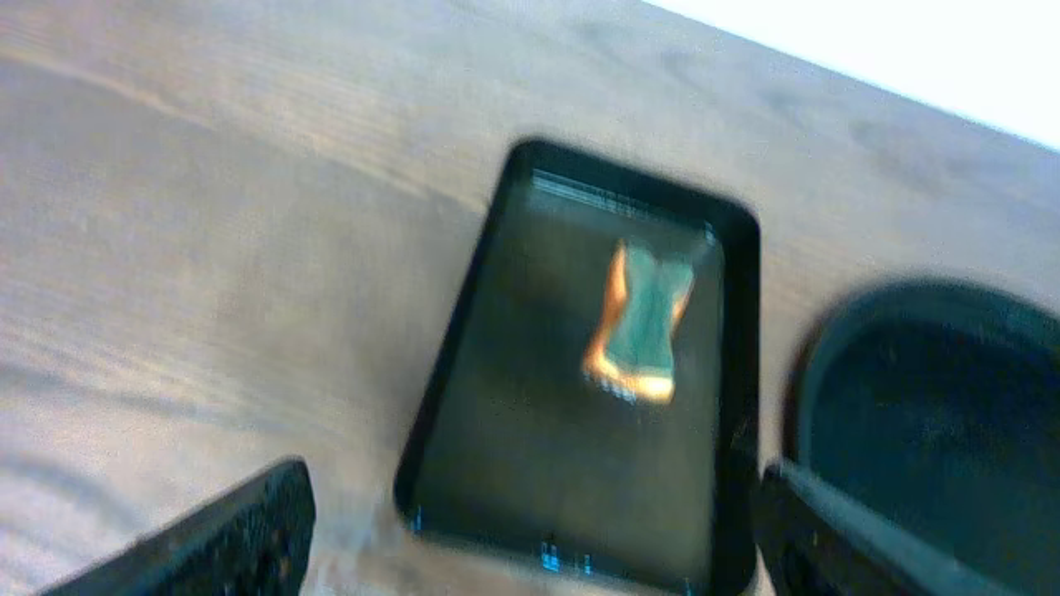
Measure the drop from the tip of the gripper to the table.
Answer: 211 mm
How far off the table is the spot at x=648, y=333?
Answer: 32 mm
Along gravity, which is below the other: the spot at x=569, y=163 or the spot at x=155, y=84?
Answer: The spot at x=155, y=84
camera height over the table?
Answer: 309 mm
